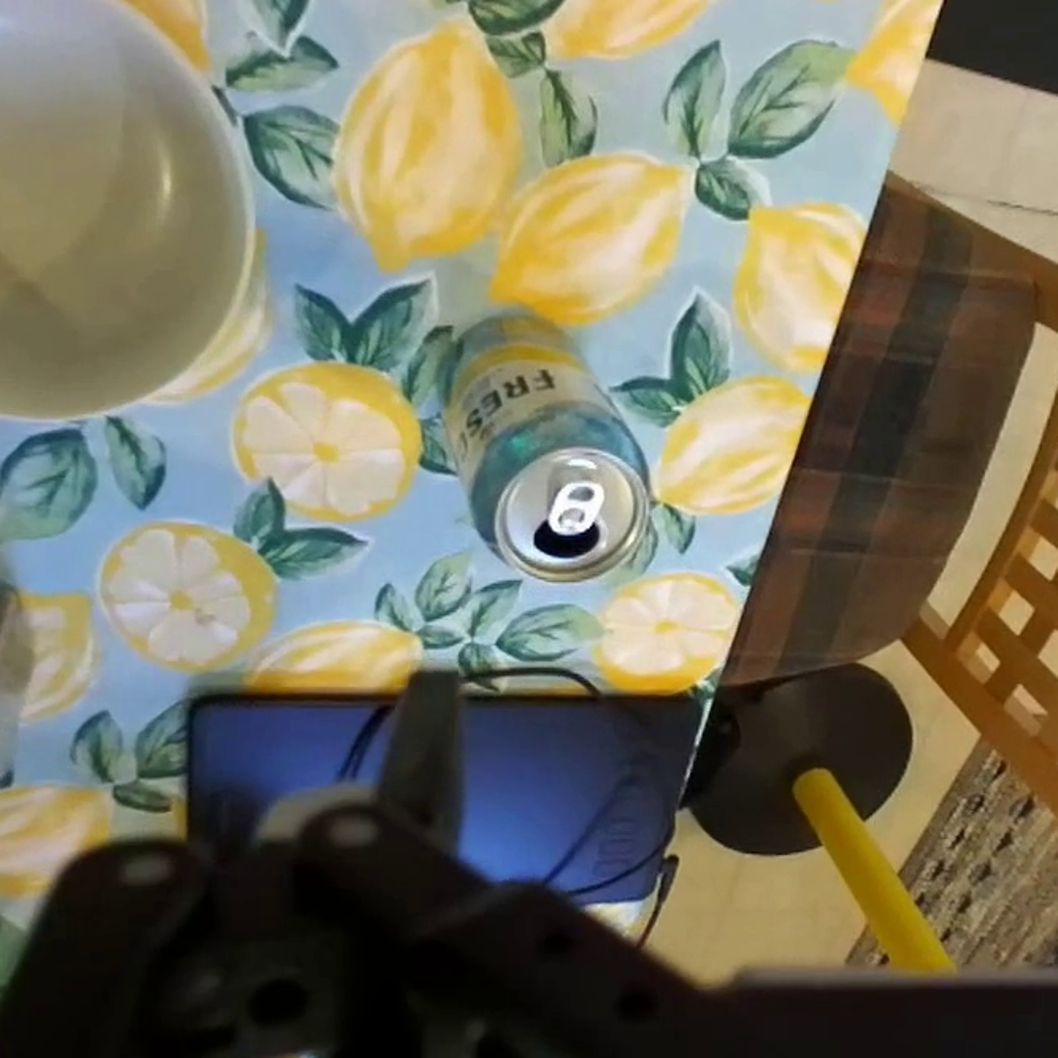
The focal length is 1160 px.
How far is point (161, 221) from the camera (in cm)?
41.9
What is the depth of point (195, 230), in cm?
40.9
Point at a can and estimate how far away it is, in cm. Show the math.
Position in the image: (541, 446)
Opposite edges: (460, 475), (622, 418)
Span in pixels = sqrt((622 - 460)^2 + (475 - 418)^2) = 172 px
Physical span: about 6.0 cm
Distance = focal length * physical span / span in pixels = 1160 * 6.0 / 172 = 40.5 cm
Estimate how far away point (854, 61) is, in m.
0.462
